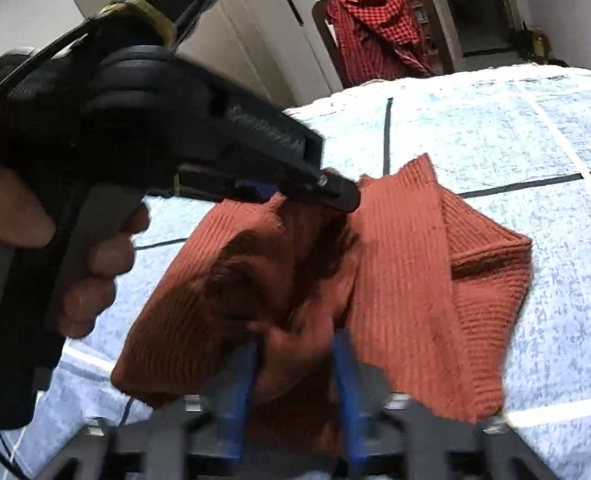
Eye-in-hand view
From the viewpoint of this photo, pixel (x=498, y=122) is 27.2 cm away.
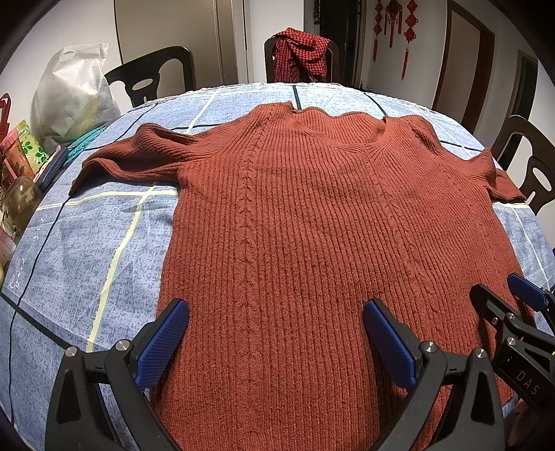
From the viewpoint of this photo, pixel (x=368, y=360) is 8.6 cm away.
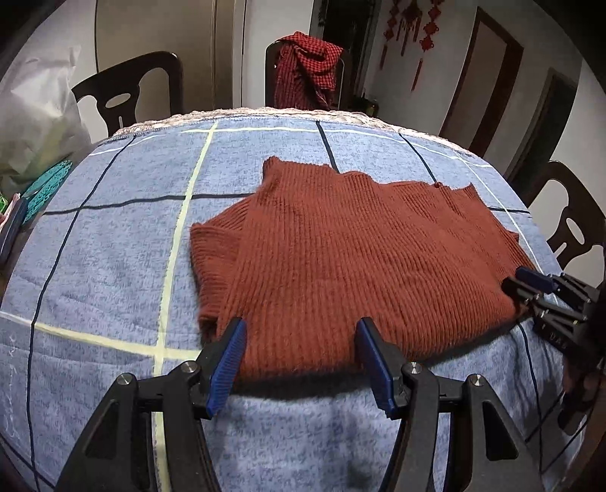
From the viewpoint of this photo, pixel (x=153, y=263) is 16.2 cm away.
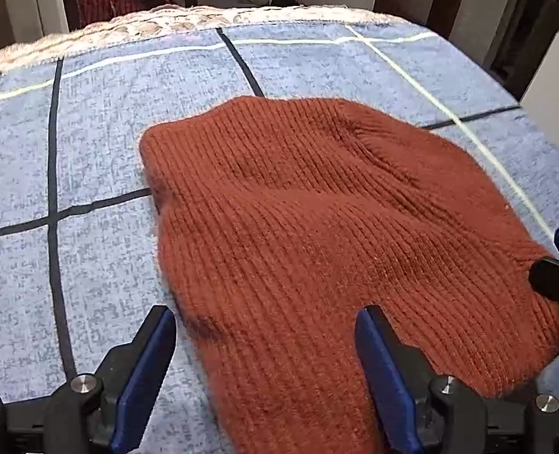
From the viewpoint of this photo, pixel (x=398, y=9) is 255.3 cm away.
